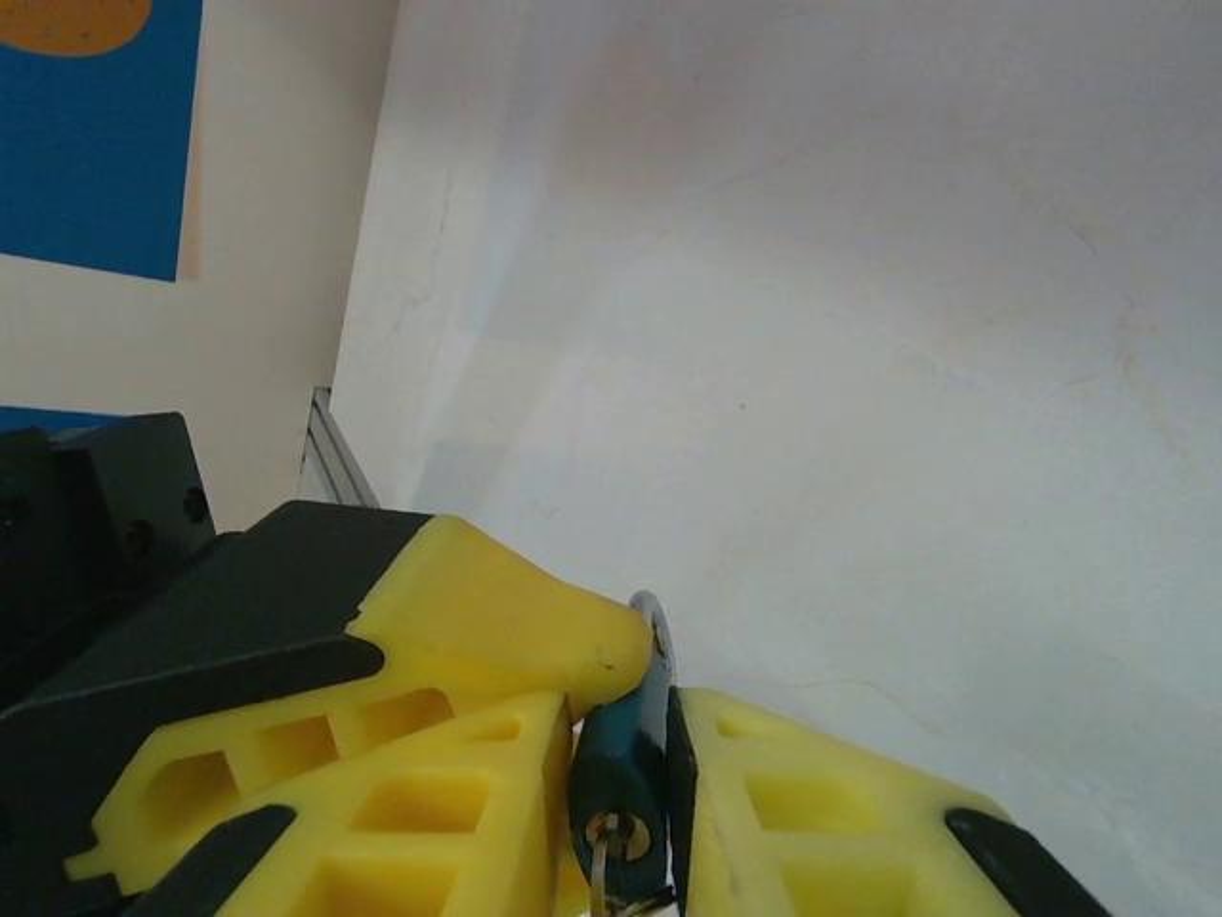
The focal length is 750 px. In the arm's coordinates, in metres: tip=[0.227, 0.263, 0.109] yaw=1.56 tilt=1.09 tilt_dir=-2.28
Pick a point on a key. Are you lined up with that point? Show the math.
Key: at (623, 755)
Going straight down, the gripper lands at: (1029, 669)
Offset right in the image ~ 0.009 m, after correcting for the viewing angle (in raw pixels, the point is left of the landing spot)
Offset up in the image ~ -0.001 m
Image right, in the arm's axes = (cos(yaw), sin(yaw)) = (cos(1.56), sin(1.56)) = (0.011, 1.000)
Image up, in the arm's axes = (-sin(yaw), cos(yaw)) = (-1.000, 0.011)
Move = offset right * image right + offset up * image up = 0.009 * (0.011, 1.000) + (-0.001) * (-1.000, 0.011) = (0.001, 0.009) m
Goal = tip + move = (0.227, 0.263) + (0.001, 0.009) = (0.228, 0.272) m
Distance to move = sqrt(0.001**2 + 0.009**2) = 0.009 m
Lined up (within 0.02 m)? 0.009 < 0.02, so yes
